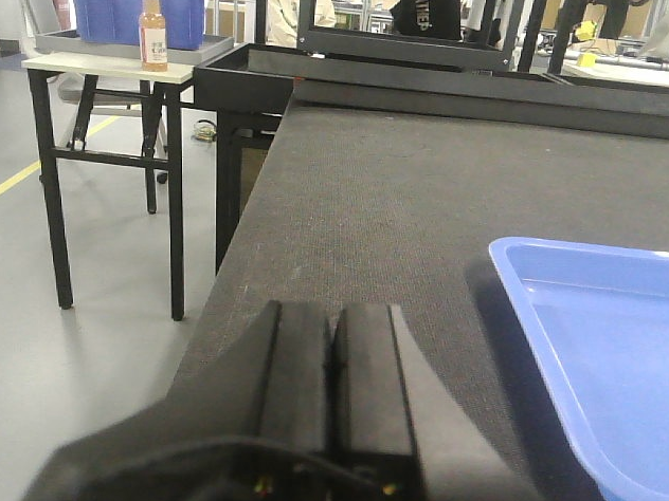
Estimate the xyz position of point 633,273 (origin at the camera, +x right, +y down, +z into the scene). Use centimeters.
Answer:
(23.8, 1.8, 42.7)

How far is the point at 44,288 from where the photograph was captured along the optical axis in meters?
1.57

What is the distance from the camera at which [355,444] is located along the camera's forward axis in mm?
73

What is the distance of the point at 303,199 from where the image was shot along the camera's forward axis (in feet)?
1.85

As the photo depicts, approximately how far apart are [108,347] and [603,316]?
125.3 centimetres

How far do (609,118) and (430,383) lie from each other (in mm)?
1014

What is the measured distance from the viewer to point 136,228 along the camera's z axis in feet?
6.37

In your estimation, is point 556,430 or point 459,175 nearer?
point 556,430

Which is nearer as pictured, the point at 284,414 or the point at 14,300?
the point at 284,414

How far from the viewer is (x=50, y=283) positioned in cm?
159.9

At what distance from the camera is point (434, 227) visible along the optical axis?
524mm

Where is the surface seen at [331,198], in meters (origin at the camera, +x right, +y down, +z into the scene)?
(-0.003, -0.058, 0.574)

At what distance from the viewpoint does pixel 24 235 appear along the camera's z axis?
1.84 metres

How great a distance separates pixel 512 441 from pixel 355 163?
468 millimetres

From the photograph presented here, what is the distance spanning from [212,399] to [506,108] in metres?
0.97

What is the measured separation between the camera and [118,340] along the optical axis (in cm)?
137.9

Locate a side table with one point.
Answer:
[112,70]

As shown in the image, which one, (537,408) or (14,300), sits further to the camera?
(14,300)
